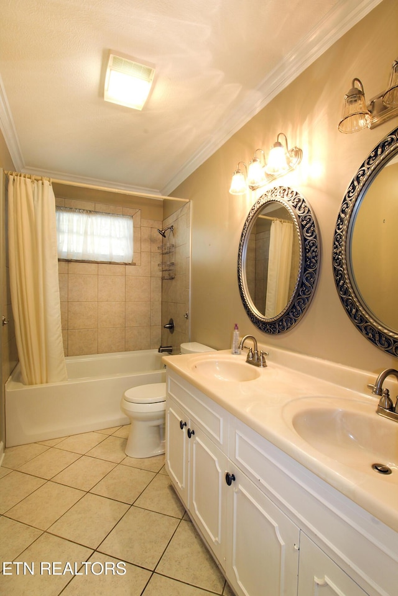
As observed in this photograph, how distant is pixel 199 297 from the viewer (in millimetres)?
2568

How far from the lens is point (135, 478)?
185 centimetres

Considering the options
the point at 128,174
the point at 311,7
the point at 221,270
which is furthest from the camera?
the point at 128,174

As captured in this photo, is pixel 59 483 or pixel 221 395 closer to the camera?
pixel 221 395

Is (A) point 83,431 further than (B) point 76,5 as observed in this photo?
Yes

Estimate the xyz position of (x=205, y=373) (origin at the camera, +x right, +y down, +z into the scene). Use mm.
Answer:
(38, 440, 1636)

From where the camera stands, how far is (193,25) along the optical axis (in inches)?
51.1

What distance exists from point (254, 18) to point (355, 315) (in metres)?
1.39

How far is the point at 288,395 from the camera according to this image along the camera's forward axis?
3.61 ft

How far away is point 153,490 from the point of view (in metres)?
1.74

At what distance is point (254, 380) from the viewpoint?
129 cm

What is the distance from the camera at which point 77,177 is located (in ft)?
10.2

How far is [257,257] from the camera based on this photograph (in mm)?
1790

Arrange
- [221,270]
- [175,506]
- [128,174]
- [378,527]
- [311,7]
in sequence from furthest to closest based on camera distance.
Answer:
[128,174] → [221,270] → [175,506] → [311,7] → [378,527]

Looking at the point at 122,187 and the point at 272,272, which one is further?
the point at 122,187

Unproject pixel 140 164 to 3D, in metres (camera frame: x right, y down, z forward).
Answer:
(-0.57, -1.32, 2.77)

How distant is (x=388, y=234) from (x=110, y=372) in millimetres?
2963

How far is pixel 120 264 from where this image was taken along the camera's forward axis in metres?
3.42

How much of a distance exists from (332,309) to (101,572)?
1.55 meters

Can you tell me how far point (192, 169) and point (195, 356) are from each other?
1.86 meters

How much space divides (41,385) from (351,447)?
91.8 inches

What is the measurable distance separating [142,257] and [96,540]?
108 inches

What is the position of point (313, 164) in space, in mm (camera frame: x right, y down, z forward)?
(555, -646, 1359)
